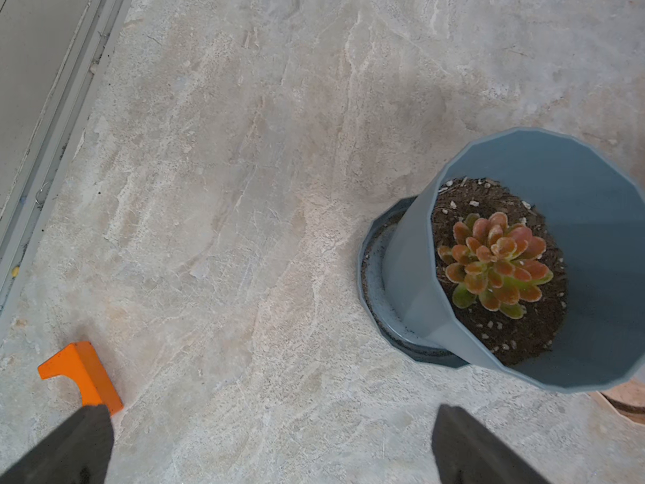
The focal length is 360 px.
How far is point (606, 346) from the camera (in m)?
0.207
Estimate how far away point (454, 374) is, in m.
0.300
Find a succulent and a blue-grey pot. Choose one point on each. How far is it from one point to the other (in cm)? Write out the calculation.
Succulent: pixel (496, 271), depth ~ 22.7 cm
Blue-grey pot: pixel (599, 215), depth ~ 23.1 cm
Difference in the image plane ~ 7.8 cm
Depth difference = 23.1 - 22.7 = 0.4 cm
Distance = sqrt(difference in the image plane**2 + depth difference**2) = sqrt(7.8**2 + 0.4**2) = 7.8 cm
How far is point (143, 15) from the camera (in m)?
0.380
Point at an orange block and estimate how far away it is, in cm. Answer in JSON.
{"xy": [74, 363], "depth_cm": 26.4}
